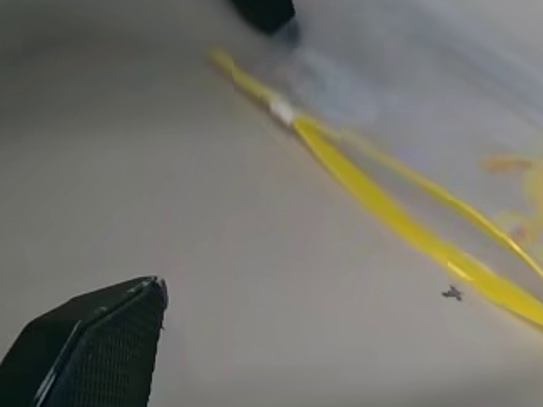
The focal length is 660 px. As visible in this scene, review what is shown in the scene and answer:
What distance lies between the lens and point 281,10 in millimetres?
339

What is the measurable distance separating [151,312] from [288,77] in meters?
0.238

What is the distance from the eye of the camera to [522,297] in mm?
254

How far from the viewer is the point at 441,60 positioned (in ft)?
1.154

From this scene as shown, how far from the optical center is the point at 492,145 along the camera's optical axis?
31.3 centimetres

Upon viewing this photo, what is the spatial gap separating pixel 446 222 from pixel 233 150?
96 mm

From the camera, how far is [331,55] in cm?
33.8

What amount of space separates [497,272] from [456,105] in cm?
10.4

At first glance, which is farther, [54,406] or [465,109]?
[465,109]

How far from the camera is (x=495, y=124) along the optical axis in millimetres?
325

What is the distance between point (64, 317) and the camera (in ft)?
0.260

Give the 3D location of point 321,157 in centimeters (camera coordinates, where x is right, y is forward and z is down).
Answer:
(2.2, 28.8, -2.0)

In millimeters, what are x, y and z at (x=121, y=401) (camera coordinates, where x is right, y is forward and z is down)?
(-19, 83, 25)

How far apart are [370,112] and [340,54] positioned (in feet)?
0.145

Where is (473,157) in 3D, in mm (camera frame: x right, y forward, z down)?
(96, 305, -22)

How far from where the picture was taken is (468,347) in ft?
0.769

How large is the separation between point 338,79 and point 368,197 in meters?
0.077

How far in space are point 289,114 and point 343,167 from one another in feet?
0.126

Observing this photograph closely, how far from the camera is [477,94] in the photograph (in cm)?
33.8
